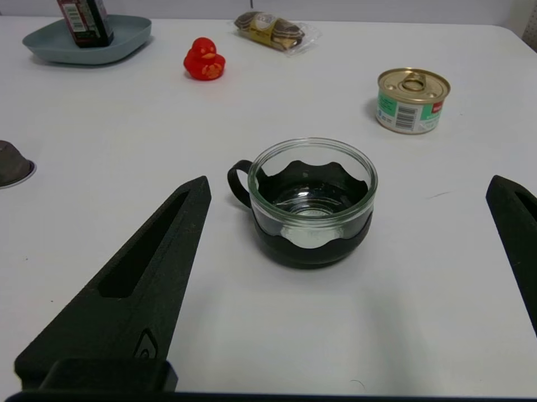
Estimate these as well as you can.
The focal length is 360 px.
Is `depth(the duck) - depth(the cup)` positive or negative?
positive
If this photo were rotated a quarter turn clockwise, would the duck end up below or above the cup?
above
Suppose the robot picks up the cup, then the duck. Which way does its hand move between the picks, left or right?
left
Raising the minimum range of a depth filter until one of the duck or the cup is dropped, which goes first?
the cup
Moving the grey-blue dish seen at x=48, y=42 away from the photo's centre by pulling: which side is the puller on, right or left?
left
